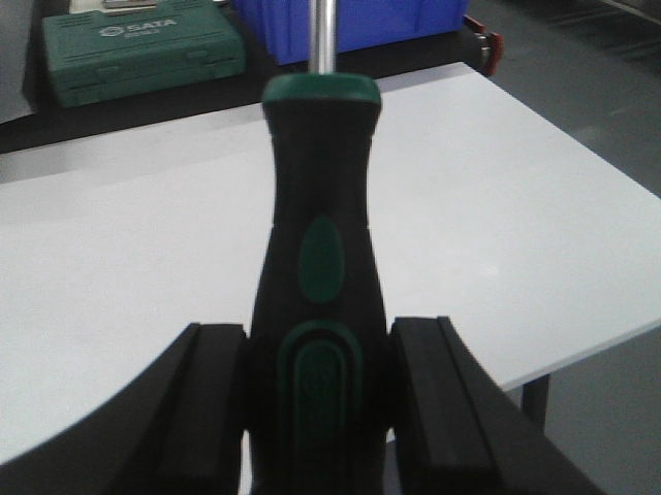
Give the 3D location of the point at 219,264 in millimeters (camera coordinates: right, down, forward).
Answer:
(-132, 53, 679)

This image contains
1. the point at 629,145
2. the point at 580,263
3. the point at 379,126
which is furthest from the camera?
the point at 629,145

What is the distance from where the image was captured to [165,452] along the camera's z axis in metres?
0.072

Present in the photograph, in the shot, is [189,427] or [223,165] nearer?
[189,427]

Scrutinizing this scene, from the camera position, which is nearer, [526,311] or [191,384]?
[191,384]

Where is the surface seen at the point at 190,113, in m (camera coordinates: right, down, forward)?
(-0.240, -0.209, 0.963)

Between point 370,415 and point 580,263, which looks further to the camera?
point 580,263

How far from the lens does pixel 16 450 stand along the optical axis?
18.91 inches

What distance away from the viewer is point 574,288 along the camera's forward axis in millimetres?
636

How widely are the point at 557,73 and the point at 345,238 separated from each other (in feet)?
10.043

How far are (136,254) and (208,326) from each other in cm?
63.2

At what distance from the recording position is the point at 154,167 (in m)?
0.843

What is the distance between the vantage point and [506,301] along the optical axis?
62.0cm

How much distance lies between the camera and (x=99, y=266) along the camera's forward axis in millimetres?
677

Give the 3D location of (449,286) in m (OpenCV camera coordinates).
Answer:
(0.165, 0.077, 0.641)

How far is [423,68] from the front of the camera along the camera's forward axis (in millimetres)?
1092

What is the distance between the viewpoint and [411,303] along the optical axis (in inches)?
24.41

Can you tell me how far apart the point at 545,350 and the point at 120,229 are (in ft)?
1.885

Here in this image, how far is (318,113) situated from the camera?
0.095m

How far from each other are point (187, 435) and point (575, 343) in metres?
0.593

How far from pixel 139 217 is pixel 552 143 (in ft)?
2.253

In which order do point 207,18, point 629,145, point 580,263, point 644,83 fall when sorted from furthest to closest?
point 644,83 → point 629,145 → point 207,18 → point 580,263

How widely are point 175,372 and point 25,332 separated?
0.609m
